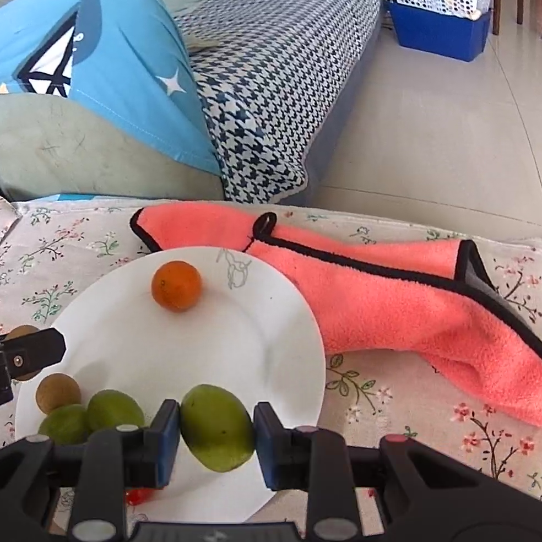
The depth of the white plate is 24 cm.
The range from the camera to the pink towel is 19 cm.
The physical width of the orange comes out to 3 cm.
Of the pair the orange and the green fruit, the one farther out is the orange.
